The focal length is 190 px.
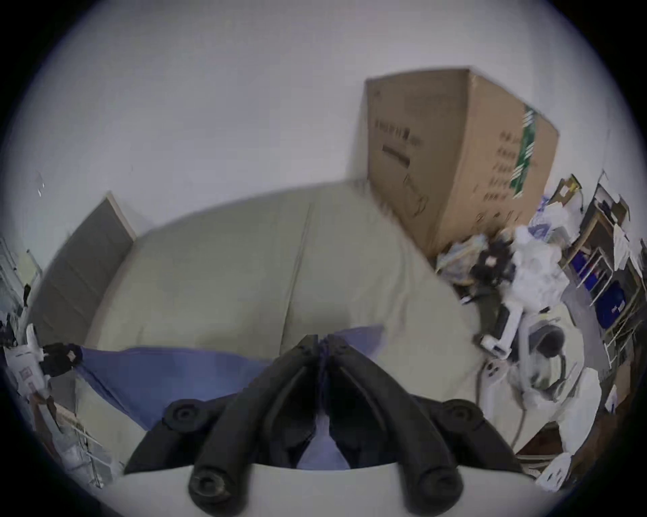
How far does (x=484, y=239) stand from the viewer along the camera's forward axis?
0.42 meters

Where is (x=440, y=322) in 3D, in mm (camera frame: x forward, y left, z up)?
(367, -265, -145)

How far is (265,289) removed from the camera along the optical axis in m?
0.48

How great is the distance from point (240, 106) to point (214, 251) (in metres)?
0.61

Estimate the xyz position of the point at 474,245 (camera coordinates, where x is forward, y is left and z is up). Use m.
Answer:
(0.413, -0.411, 0.035)

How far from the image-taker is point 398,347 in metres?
0.35

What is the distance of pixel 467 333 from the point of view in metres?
0.34

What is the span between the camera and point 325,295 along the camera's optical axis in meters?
0.45

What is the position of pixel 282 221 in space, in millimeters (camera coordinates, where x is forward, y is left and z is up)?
(687, 149, 136)

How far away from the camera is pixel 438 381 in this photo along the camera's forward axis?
27.9 centimetres

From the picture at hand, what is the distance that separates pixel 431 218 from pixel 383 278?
0.679 feet

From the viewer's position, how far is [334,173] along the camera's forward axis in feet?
2.91

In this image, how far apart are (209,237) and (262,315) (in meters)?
0.46

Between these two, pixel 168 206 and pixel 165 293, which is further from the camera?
pixel 168 206

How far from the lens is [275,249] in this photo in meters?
0.59

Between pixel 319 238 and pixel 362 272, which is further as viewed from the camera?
pixel 319 238

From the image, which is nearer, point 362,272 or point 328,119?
point 362,272

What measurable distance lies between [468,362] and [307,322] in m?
0.37

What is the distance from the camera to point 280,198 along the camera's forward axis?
32.65 inches

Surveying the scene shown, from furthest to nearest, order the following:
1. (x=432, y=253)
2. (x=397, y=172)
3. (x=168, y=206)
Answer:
(x=168, y=206)
(x=397, y=172)
(x=432, y=253)

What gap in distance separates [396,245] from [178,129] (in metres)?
1.03

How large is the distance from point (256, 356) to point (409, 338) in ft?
1.07

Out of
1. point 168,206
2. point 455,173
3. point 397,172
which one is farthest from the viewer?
point 168,206
